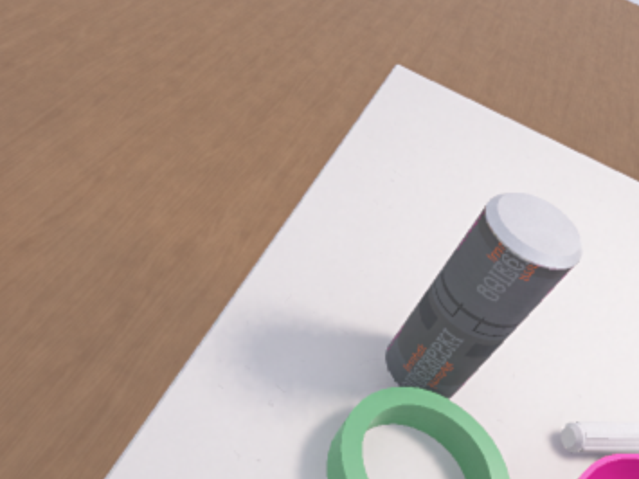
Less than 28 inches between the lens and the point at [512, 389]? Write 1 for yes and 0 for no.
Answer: 1
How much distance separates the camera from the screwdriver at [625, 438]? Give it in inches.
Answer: Roughly 15.7 inches
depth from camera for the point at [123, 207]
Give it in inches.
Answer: Roughly 62.7 inches
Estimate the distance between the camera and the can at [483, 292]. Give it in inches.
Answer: Roughly 12.8 inches
